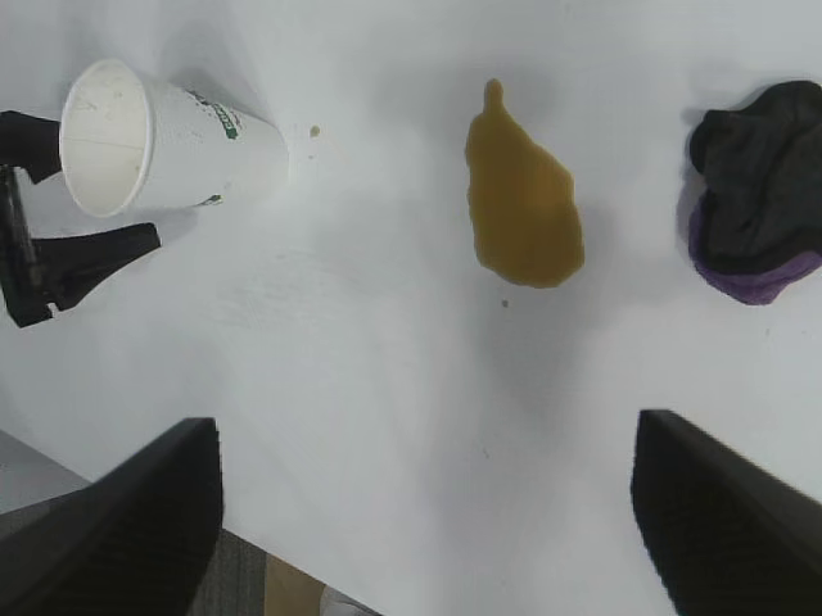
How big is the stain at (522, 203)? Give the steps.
Actual span ~ 9.3 cm
Opposite edges: (509, 115), (535, 286)
Span in pixels = sqrt((535 - 509)**2 + (286 - 115)**2) = 173 px
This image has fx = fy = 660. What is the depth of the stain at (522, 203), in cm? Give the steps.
Depth = focal length * actual span / span in pixels = 660 * 9.3 / 173 = 35.5 cm
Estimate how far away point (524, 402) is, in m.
0.353
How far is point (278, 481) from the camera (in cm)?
44.8
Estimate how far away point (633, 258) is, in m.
0.320
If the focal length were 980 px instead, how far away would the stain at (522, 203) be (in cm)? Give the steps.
Depth = focal length * actual span / span in pixels = 980 * 9.3 / 173 = 52.7 cm
